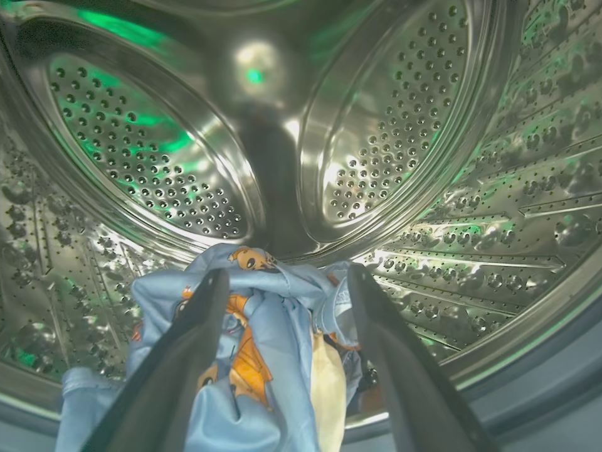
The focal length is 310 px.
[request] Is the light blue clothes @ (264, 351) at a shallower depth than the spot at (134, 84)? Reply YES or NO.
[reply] YES
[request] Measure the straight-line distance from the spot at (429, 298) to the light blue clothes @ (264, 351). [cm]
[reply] 22.2 centimetres
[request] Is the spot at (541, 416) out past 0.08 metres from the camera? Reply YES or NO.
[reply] YES
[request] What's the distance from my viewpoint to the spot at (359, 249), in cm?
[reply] 40.3 centimetres
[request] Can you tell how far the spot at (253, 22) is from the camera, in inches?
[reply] 12.0 inches
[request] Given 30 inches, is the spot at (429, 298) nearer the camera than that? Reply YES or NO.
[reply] YES
